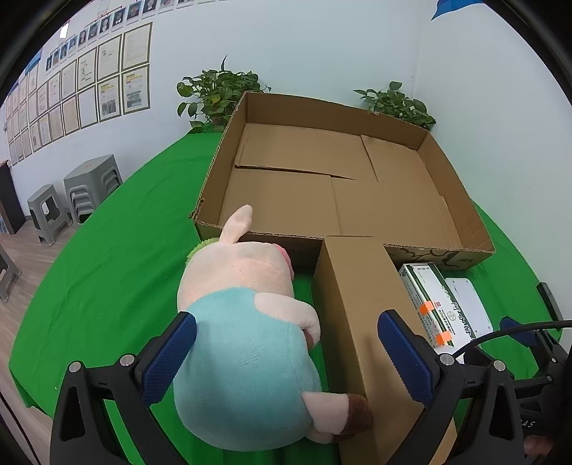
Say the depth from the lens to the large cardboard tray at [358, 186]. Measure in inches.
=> 15.2in.
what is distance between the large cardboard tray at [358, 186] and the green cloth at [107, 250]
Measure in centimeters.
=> 48.0cm.
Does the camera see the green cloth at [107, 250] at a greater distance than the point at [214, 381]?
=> Yes.
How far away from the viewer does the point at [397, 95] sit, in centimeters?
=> 90.2cm.
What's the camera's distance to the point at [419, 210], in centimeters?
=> 38.0cm.
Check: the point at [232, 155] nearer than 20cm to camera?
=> No.
